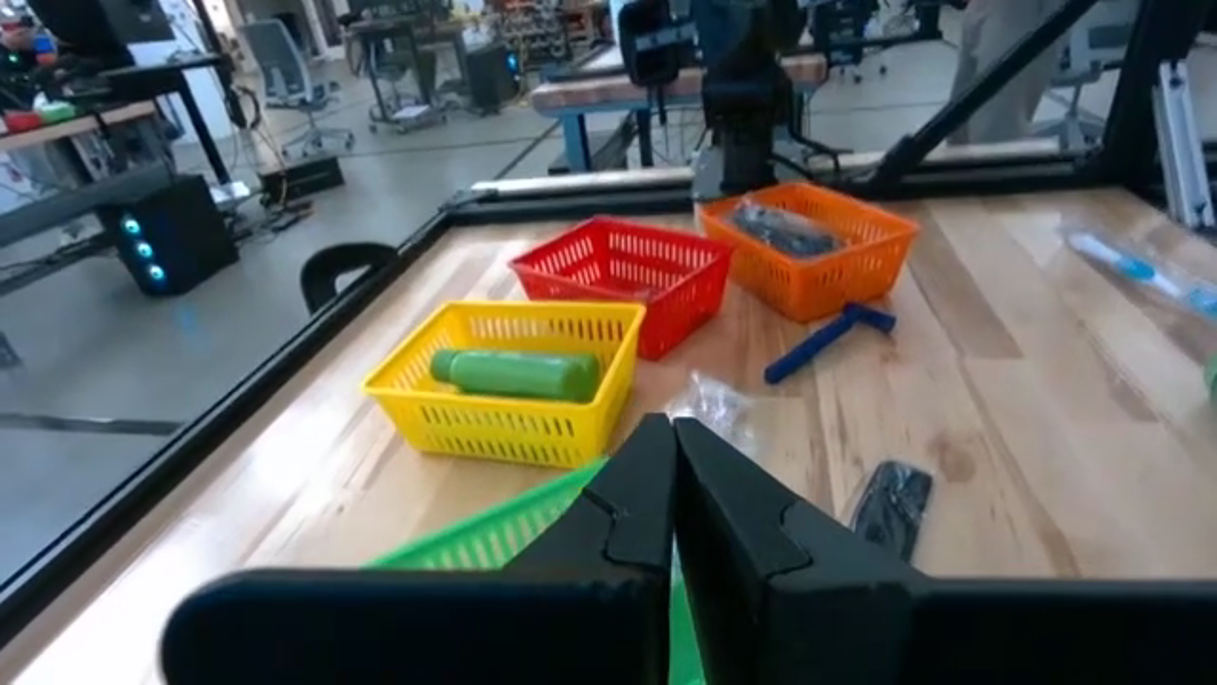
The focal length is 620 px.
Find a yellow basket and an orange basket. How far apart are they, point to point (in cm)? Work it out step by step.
Yellow basket: at (525, 430), depth ≈ 35.1 cm
Orange basket: at (805, 286), depth ≈ 44.6 cm
Offset across the image ≈ 21.0 cm
Depth offset = 44.6 − 35.1 = 9.5 cm
Total distance = √(offset across the image² + depth offset²) = √(21.0² + 9.5²) = 23.0 cm
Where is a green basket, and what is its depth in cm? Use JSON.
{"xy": [480, 543], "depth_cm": 26.4}
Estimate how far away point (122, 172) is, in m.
3.14
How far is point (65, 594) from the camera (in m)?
0.33
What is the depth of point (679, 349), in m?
0.46
